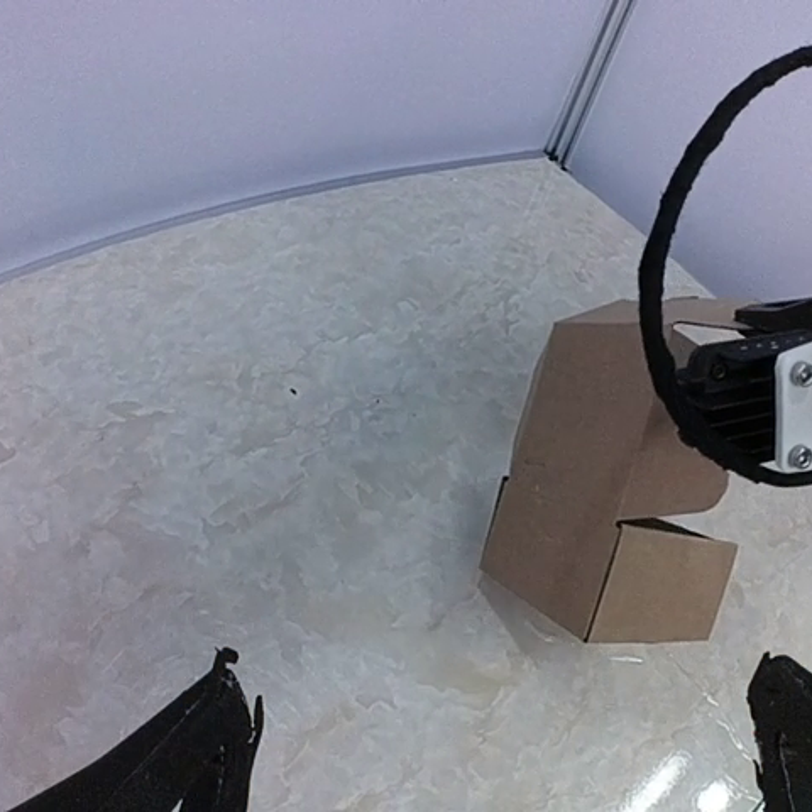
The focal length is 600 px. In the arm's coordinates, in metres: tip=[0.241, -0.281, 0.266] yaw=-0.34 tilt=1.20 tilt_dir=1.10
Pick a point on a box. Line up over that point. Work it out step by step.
Box: pixel (582, 545)
Where the gripper would land: (357, 794)
Error right in the picture ≈ 0.087 m
Error up in the picture ≈ 0.113 m
Picture right, in the arm's axes = (cos(yaw), sin(yaw)) = (cos(-0.34), sin(-0.34)) = (0.943, -0.333)
Picture up, in the arm's axes = (-sin(yaw), cos(yaw)) = (0.333, 0.943)
Move = error right · picture right + error up · picture up = 0.087 · (0.943, -0.333) + 0.113 · (0.333, 0.943) = (0.120, 0.078) m
Target = tip + move = (0.241, -0.281) + (0.120, 0.078) = (0.361, -0.203) m
Length of the move = √(0.120² + 0.078²) = 0.143 m
Lined up before moving (within 0.02 m)? 0.143 ≥ 0.02, so no
